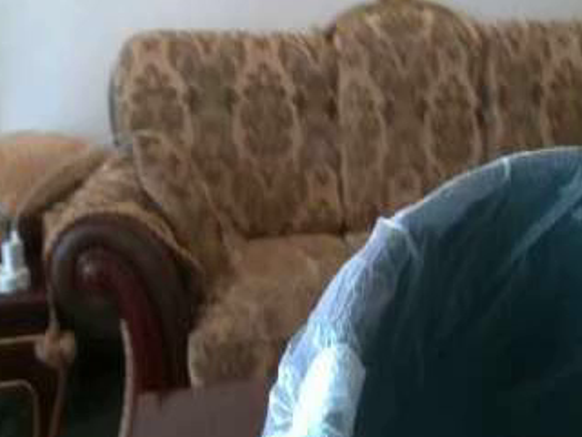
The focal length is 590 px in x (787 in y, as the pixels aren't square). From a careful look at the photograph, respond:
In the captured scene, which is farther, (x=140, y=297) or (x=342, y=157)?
(x=342, y=157)

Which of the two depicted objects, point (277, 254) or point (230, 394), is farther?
point (277, 254)

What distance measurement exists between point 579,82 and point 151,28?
1613 mm

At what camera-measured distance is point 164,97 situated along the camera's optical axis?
201.3cm

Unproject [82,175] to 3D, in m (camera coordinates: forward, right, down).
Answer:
(1.881, -0.662, -0.100)

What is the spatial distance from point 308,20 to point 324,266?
0.931 m

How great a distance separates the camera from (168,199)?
5.192 feet

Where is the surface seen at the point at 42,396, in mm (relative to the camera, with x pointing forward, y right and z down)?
(1533, -662, 354)

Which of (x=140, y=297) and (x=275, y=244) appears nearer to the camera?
(x=140, y=297)

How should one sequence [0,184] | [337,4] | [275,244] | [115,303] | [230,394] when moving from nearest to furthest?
[230,394]
[115,303]
[0,184]
[275,244]
[337,4]

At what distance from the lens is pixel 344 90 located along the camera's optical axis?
2.154 meters

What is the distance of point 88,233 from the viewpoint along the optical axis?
1426mm

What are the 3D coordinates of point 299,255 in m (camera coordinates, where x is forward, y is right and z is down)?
(1.866, 0.024, 0.090)

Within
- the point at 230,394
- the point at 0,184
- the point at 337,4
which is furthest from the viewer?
the point at 337,4

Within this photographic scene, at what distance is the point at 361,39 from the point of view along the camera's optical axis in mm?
2172

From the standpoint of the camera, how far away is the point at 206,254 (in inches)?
63.88

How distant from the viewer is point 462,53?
221.8cm

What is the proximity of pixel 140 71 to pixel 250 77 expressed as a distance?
367 mm

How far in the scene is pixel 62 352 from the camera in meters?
1.460

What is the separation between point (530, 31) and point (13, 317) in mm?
1928

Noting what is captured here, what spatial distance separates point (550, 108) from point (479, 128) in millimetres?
274

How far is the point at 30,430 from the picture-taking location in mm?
1554

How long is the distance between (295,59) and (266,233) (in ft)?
1.548
